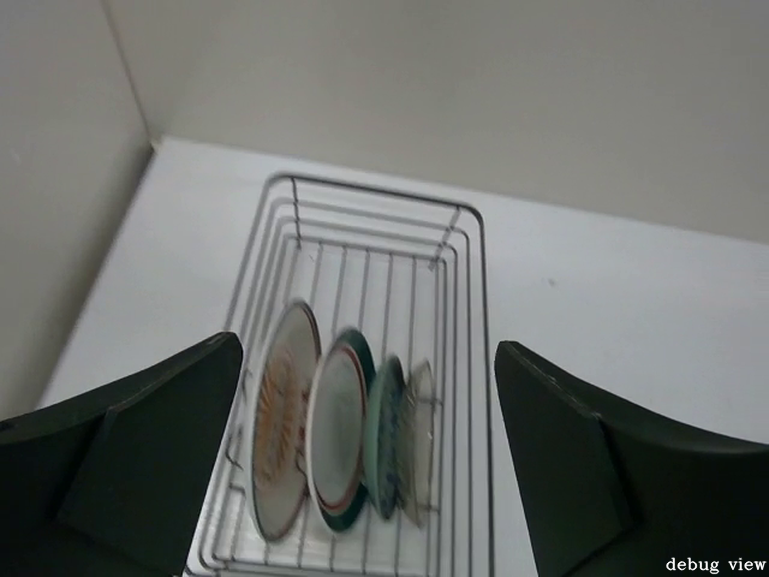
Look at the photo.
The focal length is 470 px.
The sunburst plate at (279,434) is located 24.9 centimetres from the end effector's fingertips.
